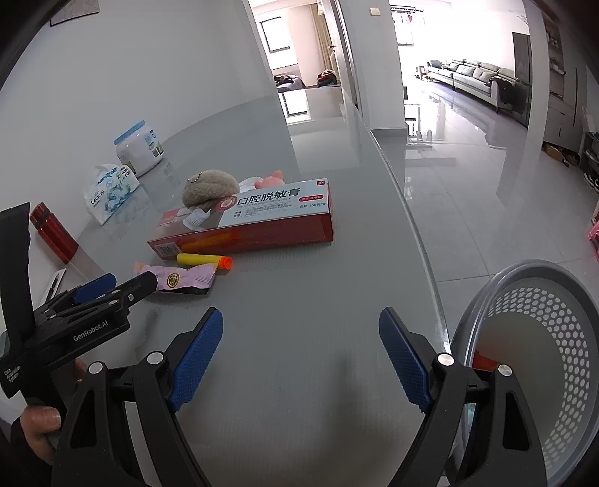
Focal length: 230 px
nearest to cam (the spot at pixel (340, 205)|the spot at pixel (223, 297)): spot at pixel (223, 297)
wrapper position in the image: (187, 279)
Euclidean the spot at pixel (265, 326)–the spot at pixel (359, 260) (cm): 9.4
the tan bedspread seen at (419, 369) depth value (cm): tan bedspread not visible
